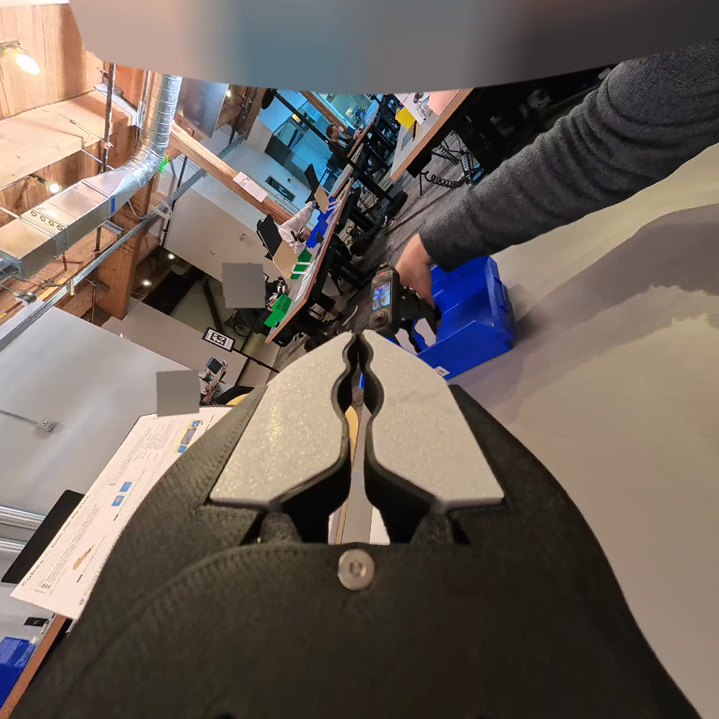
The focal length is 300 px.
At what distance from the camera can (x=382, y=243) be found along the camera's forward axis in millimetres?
3794

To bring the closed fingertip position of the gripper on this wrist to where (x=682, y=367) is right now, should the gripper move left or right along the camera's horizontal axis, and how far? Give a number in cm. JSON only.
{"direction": "right", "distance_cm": 32.9}

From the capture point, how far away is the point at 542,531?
58 millimetres

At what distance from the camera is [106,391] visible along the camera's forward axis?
3.827 meters

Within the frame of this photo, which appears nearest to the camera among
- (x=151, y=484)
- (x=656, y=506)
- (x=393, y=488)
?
(x=393, y=488)

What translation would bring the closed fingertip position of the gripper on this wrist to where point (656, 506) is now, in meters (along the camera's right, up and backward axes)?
(0.270, -0.145, -0.132)

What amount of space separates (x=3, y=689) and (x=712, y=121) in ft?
6.395

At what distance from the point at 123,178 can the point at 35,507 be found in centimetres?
356.8

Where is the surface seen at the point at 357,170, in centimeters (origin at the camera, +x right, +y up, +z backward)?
(-2.2, 247.2, -394.7)

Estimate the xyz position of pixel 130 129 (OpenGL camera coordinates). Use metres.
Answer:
(-2.894, 2.908, -3.818)

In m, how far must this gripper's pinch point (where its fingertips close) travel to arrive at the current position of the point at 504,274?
0.552

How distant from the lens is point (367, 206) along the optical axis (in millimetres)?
4714

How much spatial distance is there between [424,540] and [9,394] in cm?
502.4

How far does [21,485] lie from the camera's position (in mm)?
3054

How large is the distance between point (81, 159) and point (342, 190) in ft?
10.648

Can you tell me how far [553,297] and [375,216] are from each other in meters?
4.360

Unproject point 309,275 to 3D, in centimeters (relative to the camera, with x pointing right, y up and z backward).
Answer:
(-43.8, 74.5, -266.1)

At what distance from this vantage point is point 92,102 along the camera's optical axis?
3.283m

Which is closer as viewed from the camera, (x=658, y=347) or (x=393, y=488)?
(x=393, y=488)

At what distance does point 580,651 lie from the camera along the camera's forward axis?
0.041 m

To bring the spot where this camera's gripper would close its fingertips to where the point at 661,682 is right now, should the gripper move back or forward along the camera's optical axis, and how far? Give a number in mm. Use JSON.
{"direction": "back", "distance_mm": 101}

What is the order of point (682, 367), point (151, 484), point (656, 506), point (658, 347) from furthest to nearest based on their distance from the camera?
1. point (151, 484)
2. point (658, 347)
3. point (682, 367)
4. point (656, 506)

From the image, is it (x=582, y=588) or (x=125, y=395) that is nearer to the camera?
(x=582, y=588)

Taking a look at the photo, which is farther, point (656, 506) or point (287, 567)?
point (656, 506)

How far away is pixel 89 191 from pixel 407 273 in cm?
409.7

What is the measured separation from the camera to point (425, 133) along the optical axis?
1467 millimetres

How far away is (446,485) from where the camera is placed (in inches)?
2.58
